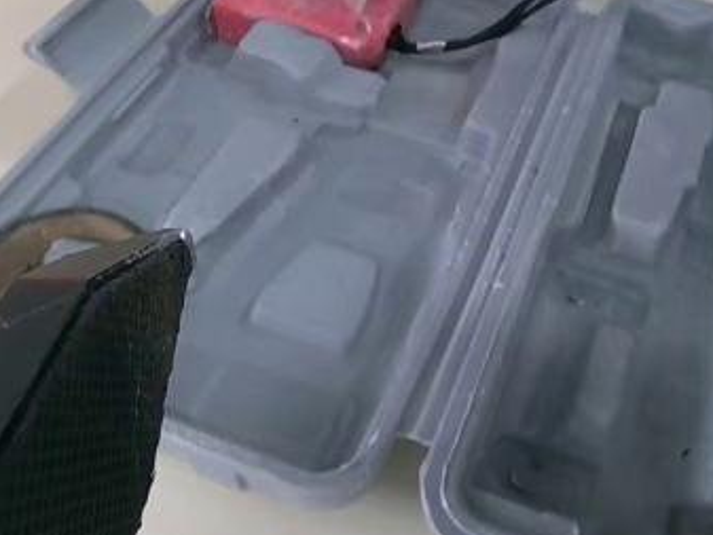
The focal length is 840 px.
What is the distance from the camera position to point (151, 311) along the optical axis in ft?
0.30

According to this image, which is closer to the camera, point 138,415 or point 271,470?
point 138,415

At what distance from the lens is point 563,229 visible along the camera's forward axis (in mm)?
214

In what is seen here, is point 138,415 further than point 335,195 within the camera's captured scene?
No

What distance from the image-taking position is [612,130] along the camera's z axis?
0.781 ft

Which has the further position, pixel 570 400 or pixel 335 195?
pixel 335 195

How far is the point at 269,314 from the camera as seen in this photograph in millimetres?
208

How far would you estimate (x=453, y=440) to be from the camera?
0.17 m

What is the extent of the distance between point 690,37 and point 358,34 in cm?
10.8

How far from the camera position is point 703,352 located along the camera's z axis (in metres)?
0.20

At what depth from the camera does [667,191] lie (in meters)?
0.22

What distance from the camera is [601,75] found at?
0.24 metres

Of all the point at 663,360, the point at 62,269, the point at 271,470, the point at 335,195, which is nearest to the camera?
the point at 62,269

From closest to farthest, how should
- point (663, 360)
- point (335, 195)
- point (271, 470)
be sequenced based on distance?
point (271, 470)
point (663, 360)
point (335, 195)

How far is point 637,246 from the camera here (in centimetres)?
21.4

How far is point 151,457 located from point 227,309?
121 millimetres

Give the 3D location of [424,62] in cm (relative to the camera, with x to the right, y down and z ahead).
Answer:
(2.2, -6.8, 26.9)

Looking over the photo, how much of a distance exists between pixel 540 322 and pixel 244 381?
72 mm

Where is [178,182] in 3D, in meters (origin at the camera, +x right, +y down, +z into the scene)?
(-0.050, -0.024, 0.235)

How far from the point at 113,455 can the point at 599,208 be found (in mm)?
170

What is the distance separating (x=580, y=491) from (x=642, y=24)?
15.8 centimetres

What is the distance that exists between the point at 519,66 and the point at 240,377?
0.13m

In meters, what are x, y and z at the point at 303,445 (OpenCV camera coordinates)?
(-0.011, 0.038, 0.185)
